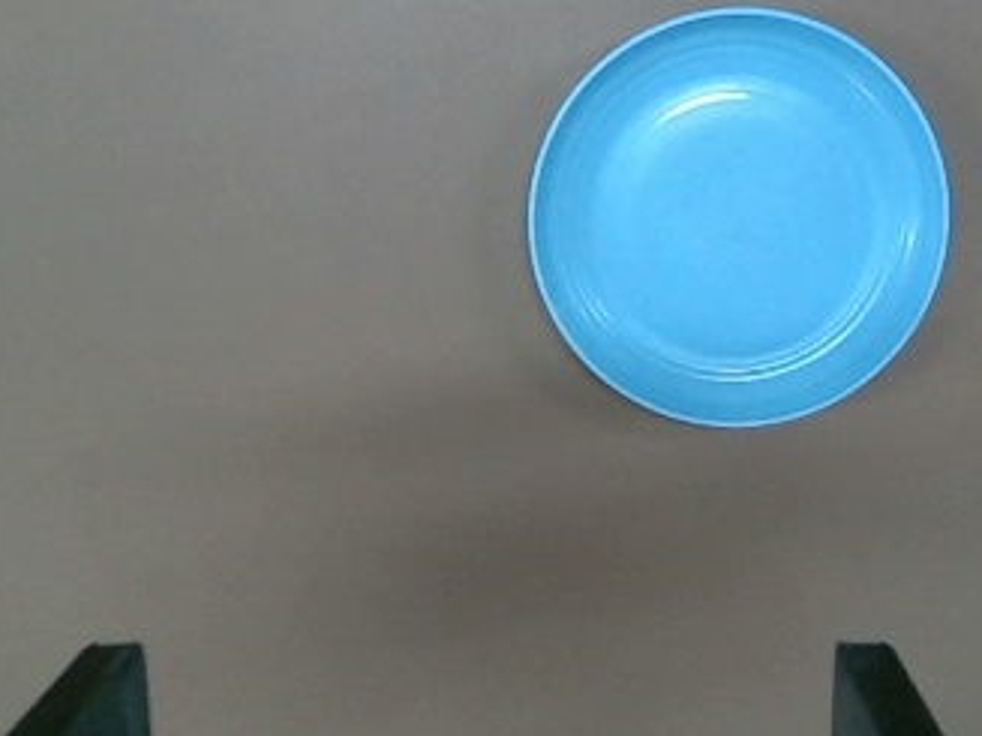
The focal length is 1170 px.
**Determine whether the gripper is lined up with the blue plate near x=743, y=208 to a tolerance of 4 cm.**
No

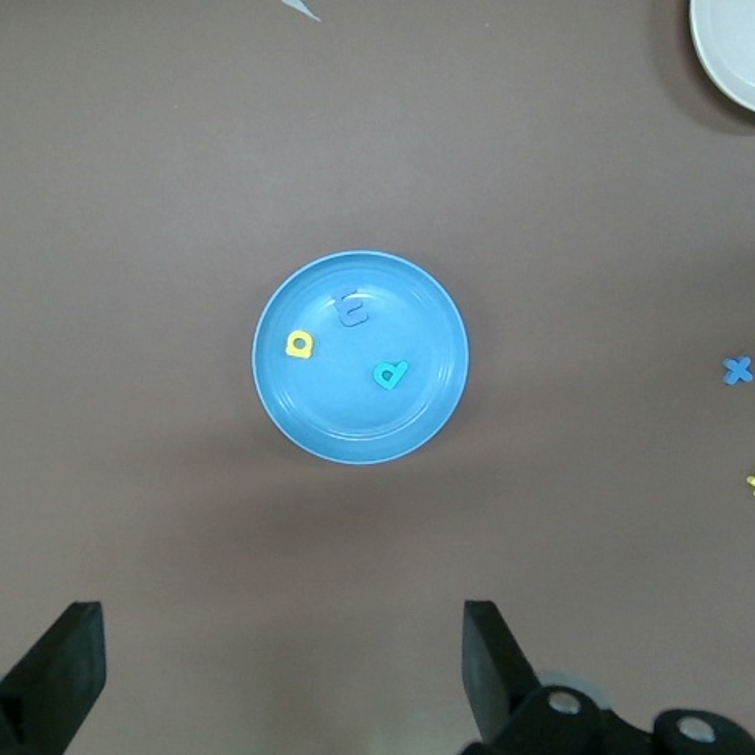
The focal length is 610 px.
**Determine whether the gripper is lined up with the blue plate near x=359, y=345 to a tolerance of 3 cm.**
No

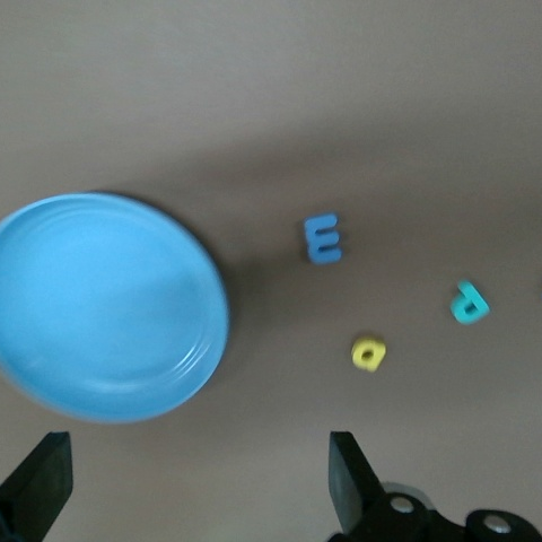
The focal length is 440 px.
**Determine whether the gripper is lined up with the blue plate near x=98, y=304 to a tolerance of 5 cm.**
No

